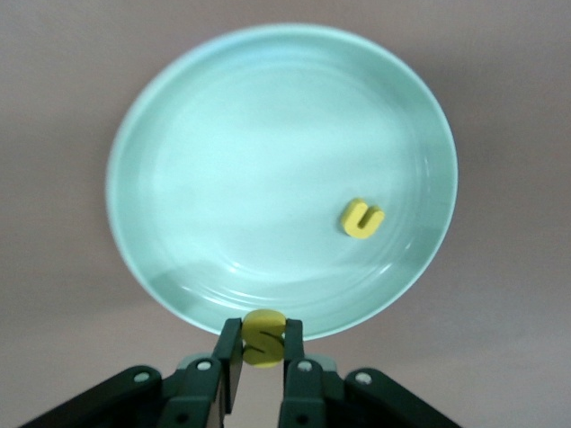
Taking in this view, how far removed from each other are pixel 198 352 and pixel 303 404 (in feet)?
0.682

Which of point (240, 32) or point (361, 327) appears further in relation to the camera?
point (361, 327)

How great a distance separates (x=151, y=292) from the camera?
22.0 cm

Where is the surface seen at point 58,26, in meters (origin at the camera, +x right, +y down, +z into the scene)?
(-0.109, -0.091, 0.167)

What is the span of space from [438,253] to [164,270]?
193 mm

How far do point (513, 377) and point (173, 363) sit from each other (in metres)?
0.323

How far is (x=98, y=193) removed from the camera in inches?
8.19

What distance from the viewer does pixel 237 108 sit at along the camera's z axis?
0.190 m

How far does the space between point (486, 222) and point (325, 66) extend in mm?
160

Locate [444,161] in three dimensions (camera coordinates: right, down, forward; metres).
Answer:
(0.092, -0.030, 0.200)

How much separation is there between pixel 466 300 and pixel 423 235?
0.318ft

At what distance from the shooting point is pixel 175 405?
9.1 centimetres

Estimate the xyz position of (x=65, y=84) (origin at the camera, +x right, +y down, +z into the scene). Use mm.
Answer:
(-114, -67, 179)

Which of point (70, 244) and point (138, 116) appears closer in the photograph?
point (138, 116)

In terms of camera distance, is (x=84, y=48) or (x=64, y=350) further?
(x=64, y=350)

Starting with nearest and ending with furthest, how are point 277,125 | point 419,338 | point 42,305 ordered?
point 277,125, point 42,305, point 419,338

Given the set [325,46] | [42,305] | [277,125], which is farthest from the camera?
[42,305]

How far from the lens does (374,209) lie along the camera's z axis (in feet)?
0.745

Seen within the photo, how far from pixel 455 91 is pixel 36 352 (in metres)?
0.340

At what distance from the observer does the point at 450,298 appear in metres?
0.276

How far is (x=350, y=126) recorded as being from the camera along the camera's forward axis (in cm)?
20.2

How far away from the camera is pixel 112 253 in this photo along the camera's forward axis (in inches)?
8.96

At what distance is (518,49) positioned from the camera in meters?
0.193
